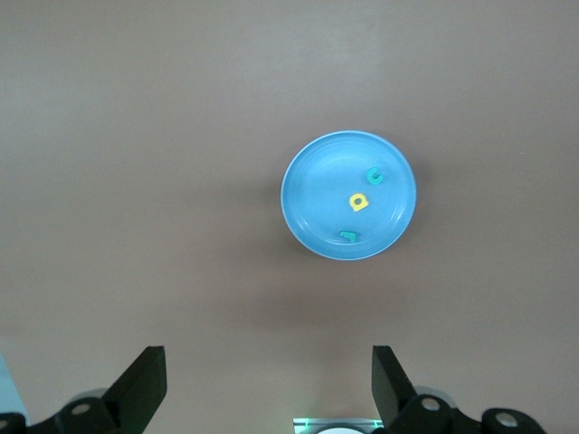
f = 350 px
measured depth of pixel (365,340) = 24.1 inches
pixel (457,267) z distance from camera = 22.0 inches
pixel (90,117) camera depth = 21.3 inches
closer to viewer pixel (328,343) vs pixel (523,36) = pixel (523,36)
